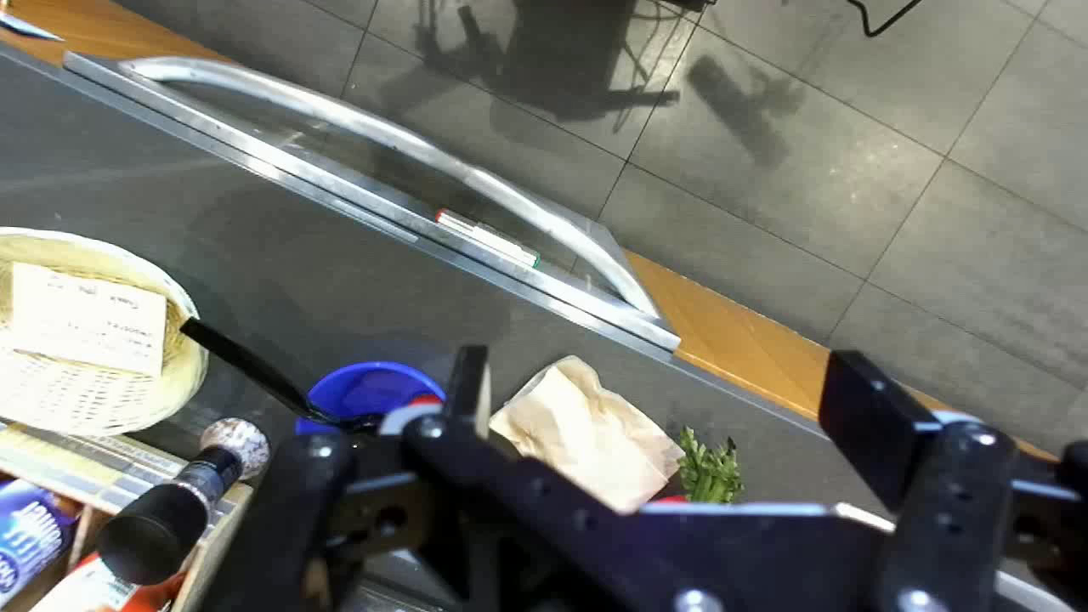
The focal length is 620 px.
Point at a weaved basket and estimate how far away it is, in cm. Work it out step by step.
Position in the image: (94, 408)
Endpoints: (104, 242), (104, 436)
Size in pixels = 436 - 242 = 194 px
True size ≈ 16.3 cm
Distance = focal length × true size / size in pixels = 620 × 16.3 / 194 = 52.1 cm
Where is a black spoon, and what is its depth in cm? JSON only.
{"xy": [247, 366], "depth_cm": 49.2}
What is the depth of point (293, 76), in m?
1.346
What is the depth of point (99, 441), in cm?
54.4
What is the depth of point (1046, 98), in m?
1.331
